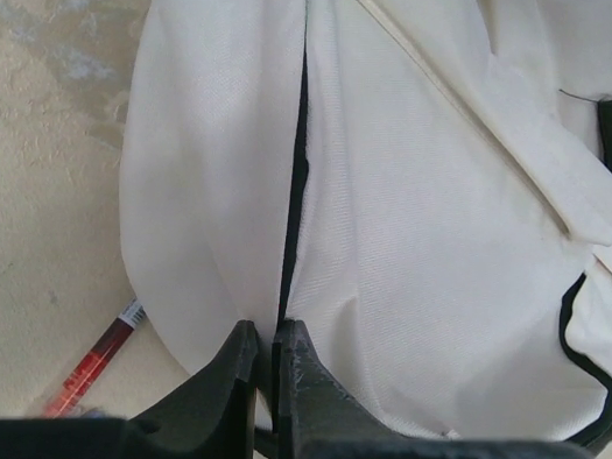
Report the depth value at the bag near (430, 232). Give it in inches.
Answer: 9.9in
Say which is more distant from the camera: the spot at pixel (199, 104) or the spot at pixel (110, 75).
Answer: the spot at pixel (110, 75)
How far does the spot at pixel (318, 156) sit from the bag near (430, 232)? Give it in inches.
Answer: 3.8in
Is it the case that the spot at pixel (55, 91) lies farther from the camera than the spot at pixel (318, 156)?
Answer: yes
